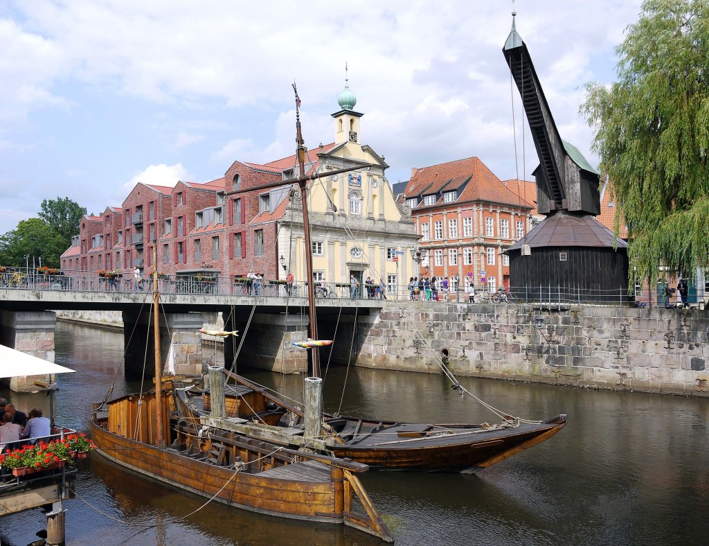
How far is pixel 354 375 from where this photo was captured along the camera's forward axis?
33.6 meters

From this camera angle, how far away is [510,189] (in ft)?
208

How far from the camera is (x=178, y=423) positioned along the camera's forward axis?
16.6 meters

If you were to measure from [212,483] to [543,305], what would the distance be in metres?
19.6

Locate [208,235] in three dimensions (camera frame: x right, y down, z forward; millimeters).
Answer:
(-11175, -2827, 47000)

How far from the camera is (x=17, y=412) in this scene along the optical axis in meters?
13.0

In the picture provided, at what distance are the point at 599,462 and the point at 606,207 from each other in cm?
3653

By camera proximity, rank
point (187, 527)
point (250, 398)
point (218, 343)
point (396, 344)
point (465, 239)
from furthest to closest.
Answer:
point (465, 239)
point (218, 343)
point (396, 344)
point (250, 398)
point (187, 527)

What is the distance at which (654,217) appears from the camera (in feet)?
81.6

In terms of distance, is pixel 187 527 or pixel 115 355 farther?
pixel 115 355

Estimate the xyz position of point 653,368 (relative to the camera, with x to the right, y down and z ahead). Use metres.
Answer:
(12.37, 3.97, 25.50)

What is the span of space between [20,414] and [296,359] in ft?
71.2

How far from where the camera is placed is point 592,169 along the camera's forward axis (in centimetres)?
3284

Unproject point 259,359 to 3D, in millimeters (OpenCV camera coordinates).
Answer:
(-5671, 5135, 36688)

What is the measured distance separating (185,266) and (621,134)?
34614mm

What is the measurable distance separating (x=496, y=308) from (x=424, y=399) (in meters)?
7.30

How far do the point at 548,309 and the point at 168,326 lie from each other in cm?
1828

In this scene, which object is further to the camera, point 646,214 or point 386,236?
point 386,236

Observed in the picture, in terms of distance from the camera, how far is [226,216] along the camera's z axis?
4497 centimetres

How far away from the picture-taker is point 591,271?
1187 inches

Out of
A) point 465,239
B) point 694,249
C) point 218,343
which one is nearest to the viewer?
point 694,249

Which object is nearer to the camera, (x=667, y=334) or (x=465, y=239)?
(x=667, y=334)

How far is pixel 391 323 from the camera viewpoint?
35.7 m
